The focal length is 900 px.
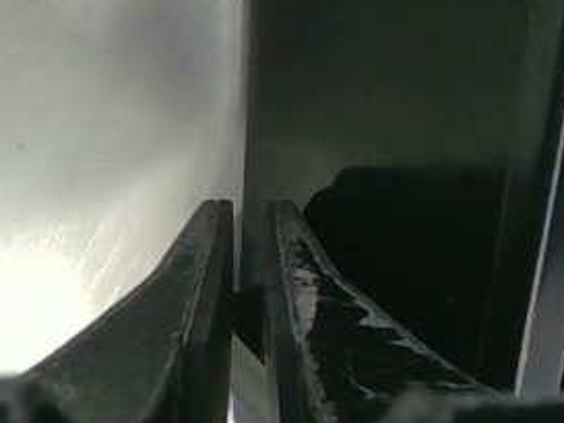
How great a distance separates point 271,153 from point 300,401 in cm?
8.5

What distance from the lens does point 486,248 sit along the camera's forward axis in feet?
0.344

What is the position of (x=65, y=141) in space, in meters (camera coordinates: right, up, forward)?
(-0.036, 0.012, 0.148)

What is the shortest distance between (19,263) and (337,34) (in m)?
0.069

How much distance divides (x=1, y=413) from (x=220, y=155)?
13.3 centimetres

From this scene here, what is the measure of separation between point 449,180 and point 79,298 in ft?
0.266

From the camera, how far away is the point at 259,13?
149mm

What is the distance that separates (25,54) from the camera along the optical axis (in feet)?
0.449

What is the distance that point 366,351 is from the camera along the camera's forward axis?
8.6cm

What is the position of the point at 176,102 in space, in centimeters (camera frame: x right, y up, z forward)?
(-1.9, 1.9, 15.6)

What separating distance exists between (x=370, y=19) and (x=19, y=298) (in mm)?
81

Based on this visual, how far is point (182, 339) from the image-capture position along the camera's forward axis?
8.9 cm

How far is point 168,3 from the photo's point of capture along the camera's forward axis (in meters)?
0.147

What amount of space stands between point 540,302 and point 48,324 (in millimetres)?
96

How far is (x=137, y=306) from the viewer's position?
99mm

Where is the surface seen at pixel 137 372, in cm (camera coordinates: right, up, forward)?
(-1.3, -1.4, 8.1)

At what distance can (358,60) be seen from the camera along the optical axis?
0.123m

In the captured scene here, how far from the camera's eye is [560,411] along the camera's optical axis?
35 millimetres
